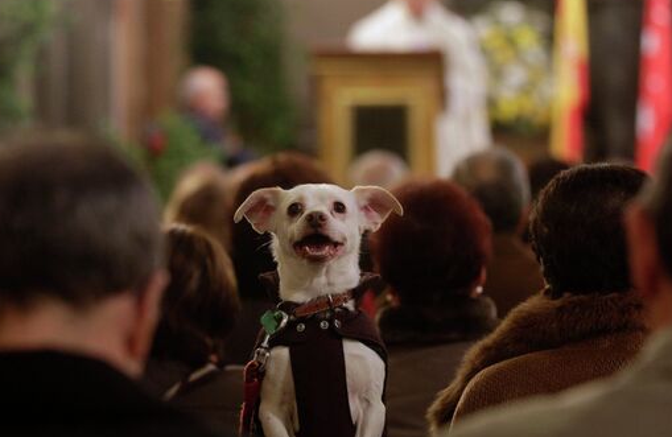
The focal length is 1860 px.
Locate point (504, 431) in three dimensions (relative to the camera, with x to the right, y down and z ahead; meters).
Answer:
(0.17, 0.21, 1.85)

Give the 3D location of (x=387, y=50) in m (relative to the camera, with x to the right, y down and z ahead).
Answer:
(0.30, -0.98, 10.86)

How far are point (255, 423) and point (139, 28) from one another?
11.2 meters

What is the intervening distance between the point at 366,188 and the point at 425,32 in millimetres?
9135

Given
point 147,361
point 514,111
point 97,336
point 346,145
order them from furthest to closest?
point 514,111, point 346,145, point 147,361, point 97,336

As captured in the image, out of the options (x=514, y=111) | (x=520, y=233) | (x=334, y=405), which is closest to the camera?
(x=334, y=405)

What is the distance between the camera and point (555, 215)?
10.4 ft

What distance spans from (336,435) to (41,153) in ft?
5.06

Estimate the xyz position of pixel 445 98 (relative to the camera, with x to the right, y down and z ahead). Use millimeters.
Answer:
(698, -765, 11830)

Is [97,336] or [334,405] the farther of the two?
[334,405]

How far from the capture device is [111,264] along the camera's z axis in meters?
1.87

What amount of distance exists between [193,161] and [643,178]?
27.6 ft

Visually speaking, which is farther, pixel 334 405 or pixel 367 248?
pixel 367 248

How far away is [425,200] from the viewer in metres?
4.11

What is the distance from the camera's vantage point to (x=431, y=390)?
13.5 ft

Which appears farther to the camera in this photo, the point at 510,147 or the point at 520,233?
the point at 510,147

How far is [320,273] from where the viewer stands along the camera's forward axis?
3404 mm

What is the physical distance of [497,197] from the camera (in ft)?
18.0

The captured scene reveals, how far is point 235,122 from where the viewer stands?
47.8 feet

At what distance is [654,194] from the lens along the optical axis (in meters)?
1.94

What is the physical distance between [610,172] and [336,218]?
529 mm

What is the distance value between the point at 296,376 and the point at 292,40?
39.4ft

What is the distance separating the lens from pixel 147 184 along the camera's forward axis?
1.93 metres
